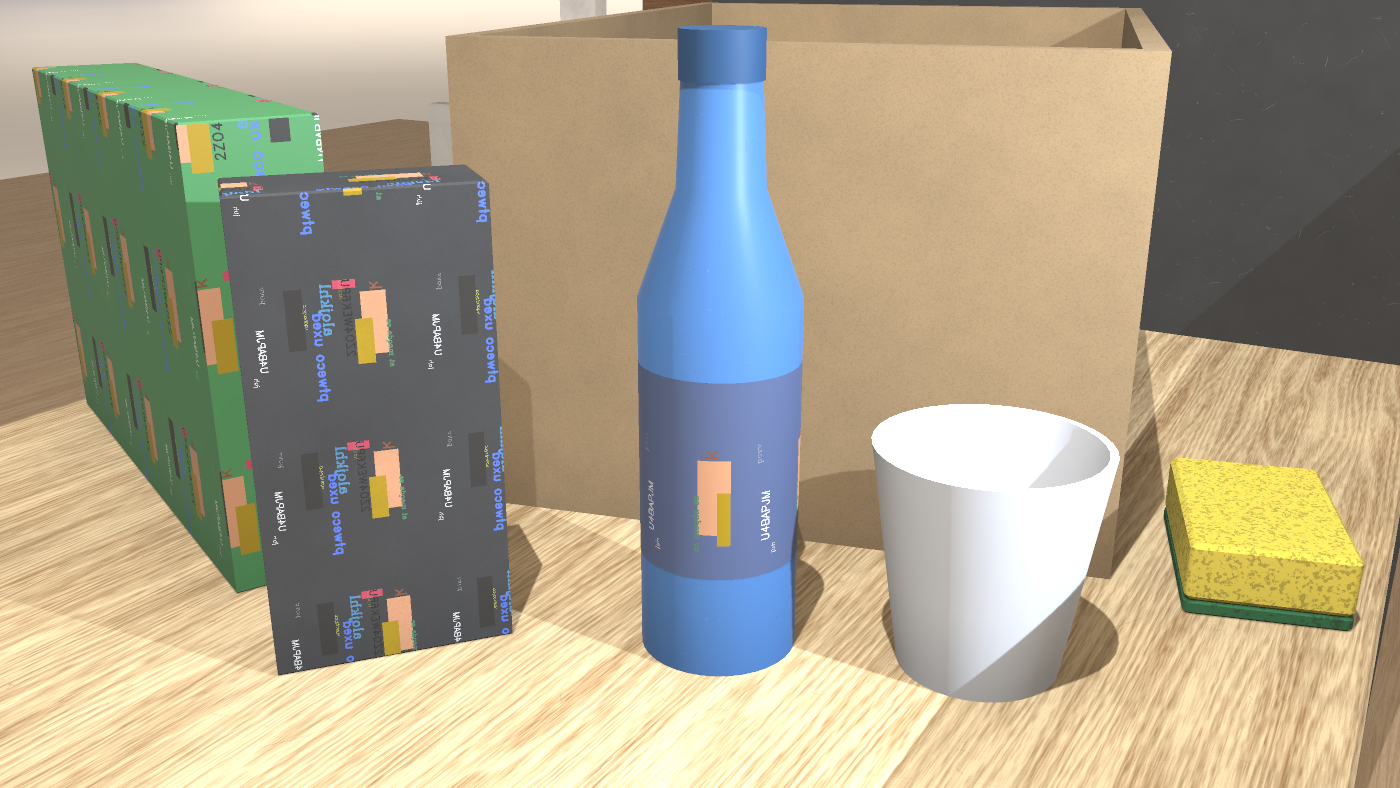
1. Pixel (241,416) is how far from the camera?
51.9 cm
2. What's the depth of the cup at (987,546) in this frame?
43.2 cm
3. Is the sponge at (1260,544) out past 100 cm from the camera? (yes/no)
No
